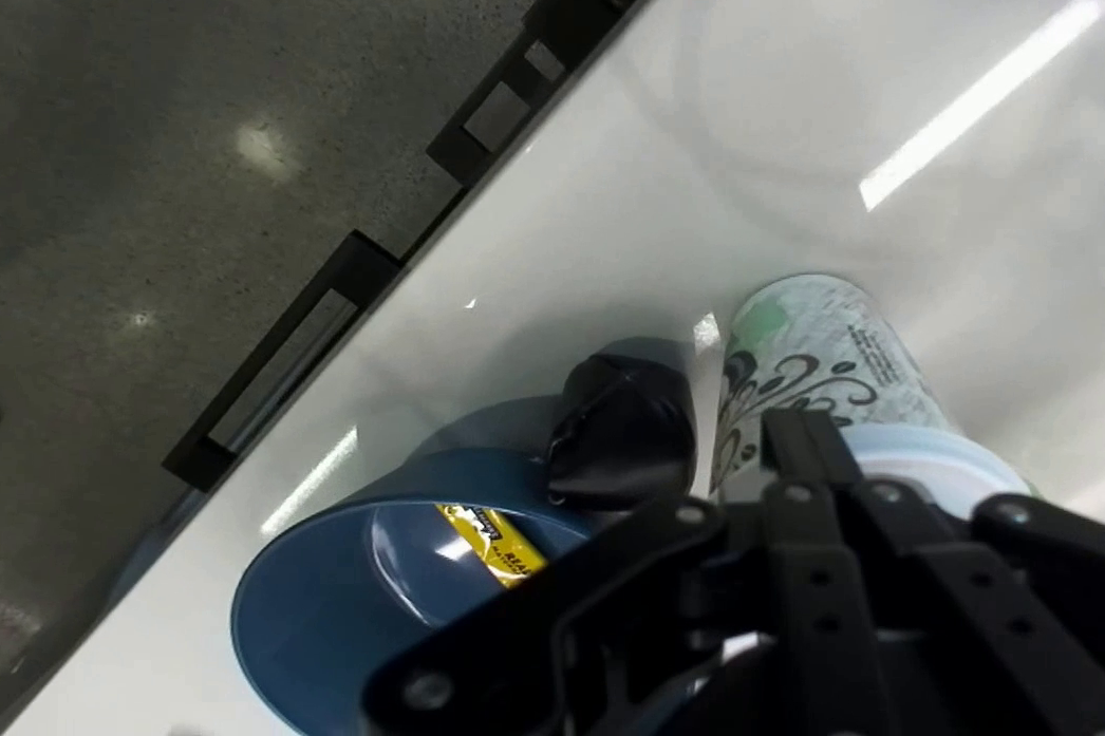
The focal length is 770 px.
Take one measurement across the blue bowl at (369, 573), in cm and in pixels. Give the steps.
Actual span ≈ 13.8 cm
Edge pixels: (254, 688), (526, 457)
Span in the image = √((526 − 254)² + (688 − 457)²) = 357 px
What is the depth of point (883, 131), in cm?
24.6
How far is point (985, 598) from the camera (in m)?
0.09
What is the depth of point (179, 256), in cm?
116.1
